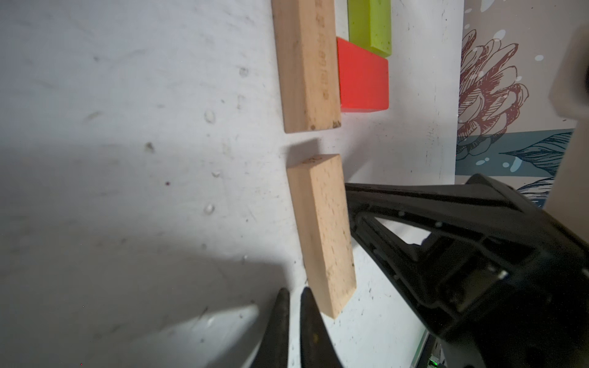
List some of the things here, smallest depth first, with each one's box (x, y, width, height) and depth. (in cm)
red block: [337, 38, 52, 74], 11.3 cm
lime green block: [348, 0, 43, 58], 11.6 cm

